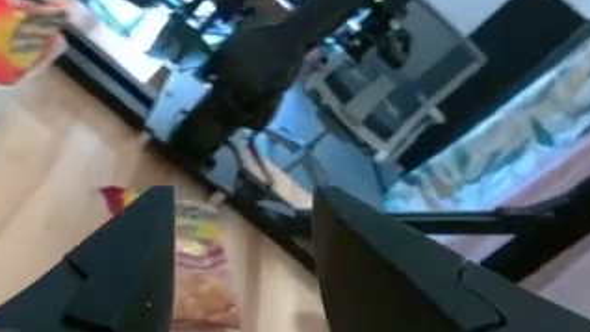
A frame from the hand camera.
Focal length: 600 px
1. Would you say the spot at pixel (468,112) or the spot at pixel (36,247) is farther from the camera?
the spot at pixel (468,112)
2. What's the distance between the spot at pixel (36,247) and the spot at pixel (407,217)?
45.3 cm
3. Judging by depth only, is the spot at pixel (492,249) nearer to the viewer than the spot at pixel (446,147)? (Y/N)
Y
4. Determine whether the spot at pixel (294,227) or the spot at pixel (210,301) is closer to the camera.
the spot at pixel (210,301)
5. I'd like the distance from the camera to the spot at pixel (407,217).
75.1 cm
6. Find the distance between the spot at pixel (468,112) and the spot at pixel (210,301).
383.8 cm
